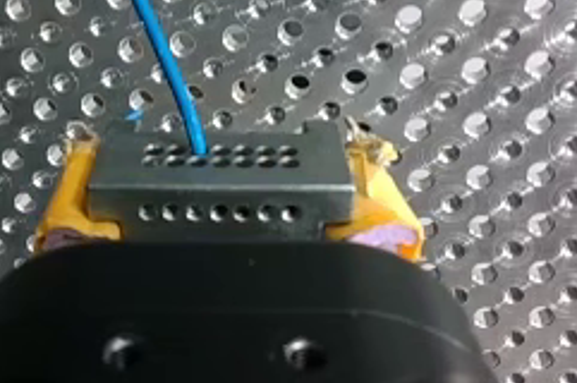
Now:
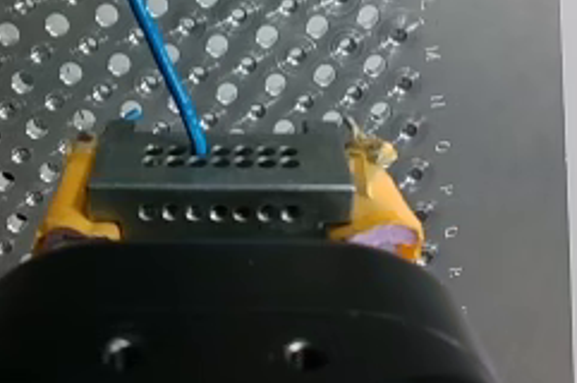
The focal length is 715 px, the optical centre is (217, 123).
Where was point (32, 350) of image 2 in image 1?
on the gripper
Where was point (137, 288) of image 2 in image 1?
on the gripper
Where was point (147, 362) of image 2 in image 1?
on the gripper
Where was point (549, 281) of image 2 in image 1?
out of view
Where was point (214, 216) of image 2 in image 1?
moved
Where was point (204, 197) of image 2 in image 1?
moved
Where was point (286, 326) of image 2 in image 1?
on the gripper
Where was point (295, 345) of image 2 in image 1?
on the gripper
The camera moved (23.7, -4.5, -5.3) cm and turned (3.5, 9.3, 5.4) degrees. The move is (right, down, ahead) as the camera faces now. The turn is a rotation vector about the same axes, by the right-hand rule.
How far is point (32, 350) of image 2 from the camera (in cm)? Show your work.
In image 1: it moves with the camera, so can't triangulate
Depth by eye ≈ 7.2 cm
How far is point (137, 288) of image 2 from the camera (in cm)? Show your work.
In image 1: it moves with the camera, so can't triangulate
Depth by eye ≈ 8.0 cm
